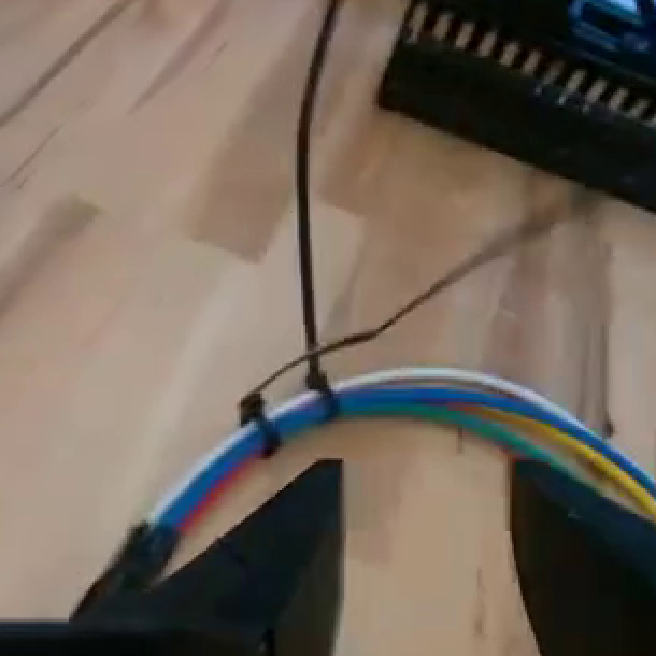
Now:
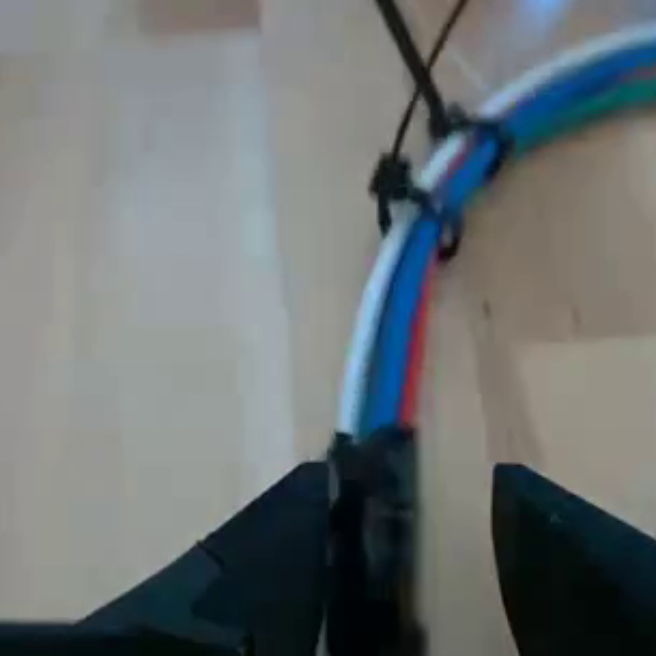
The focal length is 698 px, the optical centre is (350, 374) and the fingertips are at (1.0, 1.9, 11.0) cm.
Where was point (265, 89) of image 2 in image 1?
[234, 306]
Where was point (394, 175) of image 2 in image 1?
[254, 408]
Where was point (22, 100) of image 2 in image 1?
[96, 246]
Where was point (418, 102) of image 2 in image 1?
[302, 363]
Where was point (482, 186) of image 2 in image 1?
[310, 427]
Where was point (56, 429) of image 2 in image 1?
[11, 455]
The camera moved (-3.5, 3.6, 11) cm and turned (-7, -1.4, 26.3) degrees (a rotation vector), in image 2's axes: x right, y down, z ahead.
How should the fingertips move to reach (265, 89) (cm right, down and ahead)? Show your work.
Match in image 1: (234, 306)
Lens distortion: small
Without the rotation = (234, 306) rotated by (7, 1.4, -26.3) degrees = (212, 278)
Parallax in y = 278 - 89 = 189 px
Pixels from centre = 278 - 374 = -96 px
Depth = (focal length * move down - pixels from centre * move ahead) / parallax = (698 * 3.6 - (-96) * 11) / 189 = (2512.8 - (-1056)) / 189 = 3568.8 / 189 = 18.9 cm
Right of the camera = (x - centre x) * depth / focal length = (265 - 350) * 18.9 / 698 = -2.3 cm
Down from the camera = (y - centre y) * depth / focal length = (89 - 374) * 18.9 / 698 = -7.7 cm
Offset = (right, down, depth) - fingertips = (-2.3, -7.7, 18.9) - (1.0, 1.9, 11.0) = (-3.3, -9.6, 7.9) cm
Between the fingers? no
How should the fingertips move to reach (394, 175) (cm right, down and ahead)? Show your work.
Match in image 1: (254, 408)
Lens distortion: small
Without the rotation = (254, 408) rotated by (7, 1.4, -26.3) degrees = (277, 361)
Parallax in y = 361 - 175 = 186 px
Pixels from centre = 361 - 374 = -13 px
Depth = (focal length * move down - pixels from centre * move ahead) / parallax = (698 * 3.6 - (-13) * 11) / 186 = (2512.8 - (-143)) / 186 = 2655.8 / 186 = 14.3 cm
Right of the camera = (x - centre x) * depth / focal length = (394 - 350) * 14.3 / 698 = 0.9 cm
Down from the camera = (y - centre y) * depth / focal length = (175 - 374) * 14.3 / 698 = -4.1 cm
Offset = (right, down, depth) - fingertips = (0.9, -4.1, 14.3) - (1.0, 1.9, 11.0) = (-0.1, -6.0, 3.3) cm
Between the fingers? no
